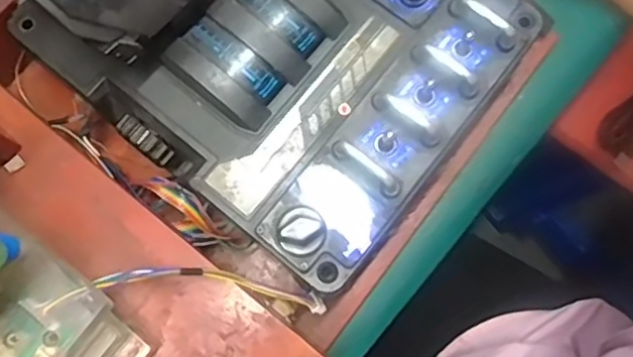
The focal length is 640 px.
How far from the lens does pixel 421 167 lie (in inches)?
12.59

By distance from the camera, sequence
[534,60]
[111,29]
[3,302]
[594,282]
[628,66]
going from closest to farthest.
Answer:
[3,302] → [111,29] → [534,60] → [628,66] → [594,282]

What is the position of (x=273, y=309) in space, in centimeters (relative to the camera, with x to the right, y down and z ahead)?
(-2.0, 6.0, 30.5)

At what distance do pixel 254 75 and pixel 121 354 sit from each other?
5.75 inches

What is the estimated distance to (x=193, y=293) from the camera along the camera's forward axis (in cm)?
29.9

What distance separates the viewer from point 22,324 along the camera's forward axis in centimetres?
25.7

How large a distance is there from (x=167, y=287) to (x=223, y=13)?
0.139m

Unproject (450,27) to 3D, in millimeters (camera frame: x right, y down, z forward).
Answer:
(69, -78, 332)

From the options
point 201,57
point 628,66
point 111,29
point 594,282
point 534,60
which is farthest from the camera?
point 594,282

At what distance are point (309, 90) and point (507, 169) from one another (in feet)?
0.462

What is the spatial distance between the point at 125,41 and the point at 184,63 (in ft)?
0.110

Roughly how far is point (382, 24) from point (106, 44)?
14.0 cm

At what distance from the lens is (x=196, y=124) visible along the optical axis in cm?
32.6

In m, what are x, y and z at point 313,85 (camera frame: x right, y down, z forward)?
(-0.001, -0.048, 0.330)

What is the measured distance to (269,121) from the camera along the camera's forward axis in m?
0.325

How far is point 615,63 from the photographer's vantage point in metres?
0.576

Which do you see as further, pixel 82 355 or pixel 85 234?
pixel 85 234

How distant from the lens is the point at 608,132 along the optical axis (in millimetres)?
617

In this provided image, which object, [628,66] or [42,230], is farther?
[628,66]

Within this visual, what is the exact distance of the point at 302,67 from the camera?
0.330 metres

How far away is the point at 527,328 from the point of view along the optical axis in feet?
1.780

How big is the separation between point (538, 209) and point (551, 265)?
0.154 m
